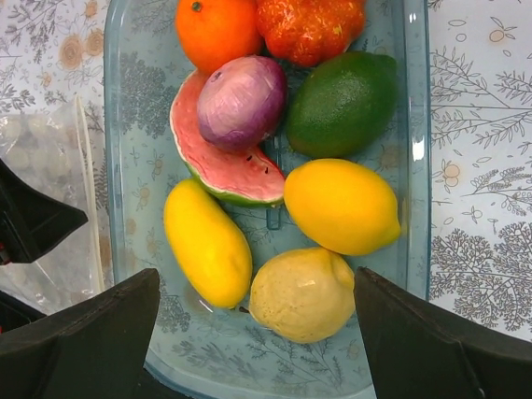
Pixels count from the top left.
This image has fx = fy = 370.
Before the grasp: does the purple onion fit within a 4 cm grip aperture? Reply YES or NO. NO
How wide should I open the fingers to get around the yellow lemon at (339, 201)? approx. 7.7 cm
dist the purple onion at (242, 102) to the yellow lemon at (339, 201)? approx. 9.5 cm
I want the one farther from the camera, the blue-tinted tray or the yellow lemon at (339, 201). the blue-tinted tray
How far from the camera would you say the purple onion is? approx. 25.2 cm
